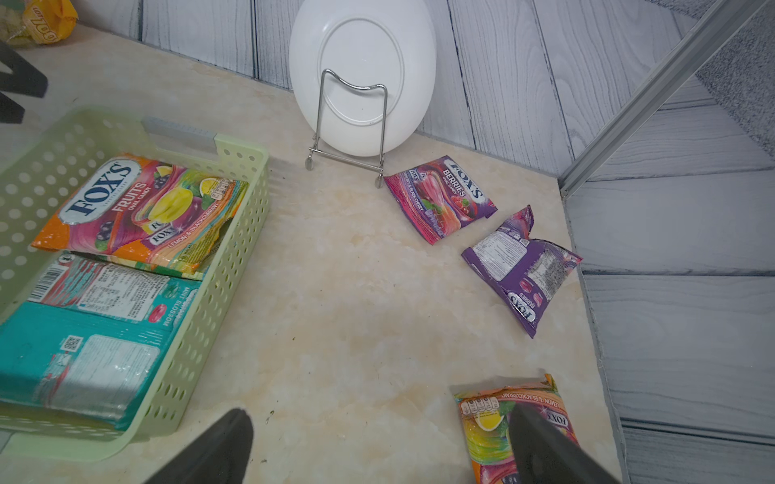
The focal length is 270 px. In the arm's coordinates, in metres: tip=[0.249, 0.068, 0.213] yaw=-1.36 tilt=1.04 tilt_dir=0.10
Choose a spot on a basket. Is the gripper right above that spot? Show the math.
Basket: pixel (95, 133)
Where the gripper would land: (344, 433)
Offset right in the image ≈ -0.302 m
Offset up in the image ≈ 0.260 m
Image right, in the arm's axes = (cos(yaw), sin(yaw)) = (cos(-1.36), sin(-1.36)) = (0.209, -0.978)
Image up, in the arm's axes = (-sin(yaw), cos(yaw)) = (0.978, 0.209)
Move = offset right × image right + offset up × image up = -0.302 × (0.209, -0.978) + 0.260 × (0.978, 0.209) = (0.191, 0.350) m
Goal = tip + move = (0.249, 0.068) + (0.191, 0.350) = (0.440, 0.418) m
Distance to move = √(0.191² + 0.350²) = 0.399 m
Lined up (within 0.02 m)? 0.399 ≥ 0.02, so no
